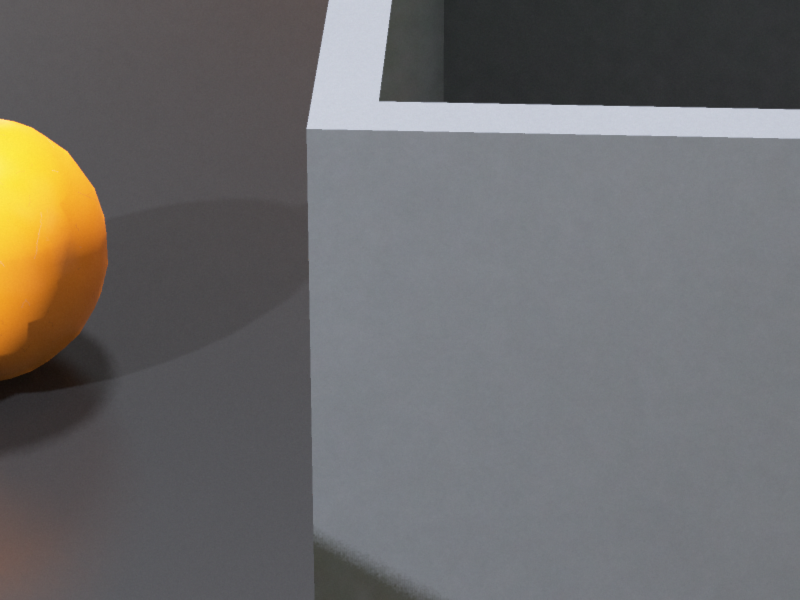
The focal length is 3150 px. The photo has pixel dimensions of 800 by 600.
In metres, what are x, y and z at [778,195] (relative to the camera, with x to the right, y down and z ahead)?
(0.048, -0.013, 0.395)

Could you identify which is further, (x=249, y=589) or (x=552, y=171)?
(x=249, y=589)

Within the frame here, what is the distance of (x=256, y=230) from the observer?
85.0 cm

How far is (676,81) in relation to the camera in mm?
663

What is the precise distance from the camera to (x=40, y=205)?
0.75 meters

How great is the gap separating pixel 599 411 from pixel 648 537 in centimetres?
2.1

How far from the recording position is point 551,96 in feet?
2.18

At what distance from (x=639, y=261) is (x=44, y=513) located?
34.8 cm

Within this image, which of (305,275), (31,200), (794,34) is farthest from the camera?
(305,275)

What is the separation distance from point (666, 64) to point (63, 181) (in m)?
0.17

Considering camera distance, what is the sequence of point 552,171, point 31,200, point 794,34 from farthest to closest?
point 31,200 → point 794,34 → point 552,171

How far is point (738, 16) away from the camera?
0.66 meters

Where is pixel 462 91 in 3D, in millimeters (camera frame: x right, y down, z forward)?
(13, -44, 666)

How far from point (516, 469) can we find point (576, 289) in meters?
0.03

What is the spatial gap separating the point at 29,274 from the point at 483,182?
36.2cm

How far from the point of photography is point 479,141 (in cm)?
39.3

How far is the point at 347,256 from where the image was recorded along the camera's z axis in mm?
402

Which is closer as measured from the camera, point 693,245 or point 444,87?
point 693,245

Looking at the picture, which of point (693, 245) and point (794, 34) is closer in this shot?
point (693, 245)

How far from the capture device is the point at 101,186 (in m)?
0.87

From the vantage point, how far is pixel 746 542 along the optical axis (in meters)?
0.42

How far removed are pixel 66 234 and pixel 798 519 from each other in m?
0.36

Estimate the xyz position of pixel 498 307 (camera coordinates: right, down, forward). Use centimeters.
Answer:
(1.3, 0.1, 40.4)
